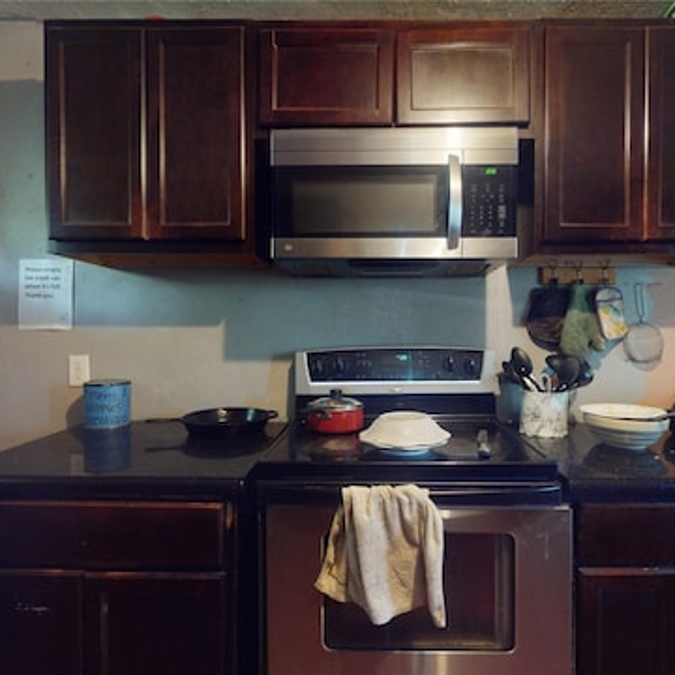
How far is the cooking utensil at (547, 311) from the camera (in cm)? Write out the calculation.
Opposite edges: (554, 279), (539, 347)
Real size: about 25.5 cm
Size in the image = sqrt((554 - 539)^2 + (347 - 279)^2) = 70 px
Focal length: about 510 px
Distance = focal length * real size / size in the image = 510 * 25.5 / 70 = 185.8 cm
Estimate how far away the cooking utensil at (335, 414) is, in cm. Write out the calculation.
Opposite edges: (305, 410), (364, 410)
Real size: about 18.6 cm
Size in the image = 364 - 305 = 59 px
Distance = focal length * real size / size in the image = 510 * 18.6 / 59 = 160.8 cm
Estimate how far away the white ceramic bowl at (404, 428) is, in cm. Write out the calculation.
Opposite edges: (358, 433), (450, 433)
Real size: about 24.6 cm
Size in the image = 450 - 358 = 92 px
Distance = focal length * real size / size in the image = 510 * 24.6 / 92 = 136.4 cm
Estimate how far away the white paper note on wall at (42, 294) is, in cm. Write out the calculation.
Opposite edges: (45, 258), (45, 330)
Real size: about 26.9 cm
Size in the image = 330 - 258 = 72 px
Distance = focal length * real size / size in the image = 510 * 26.9 / 72 = 190.5 cm
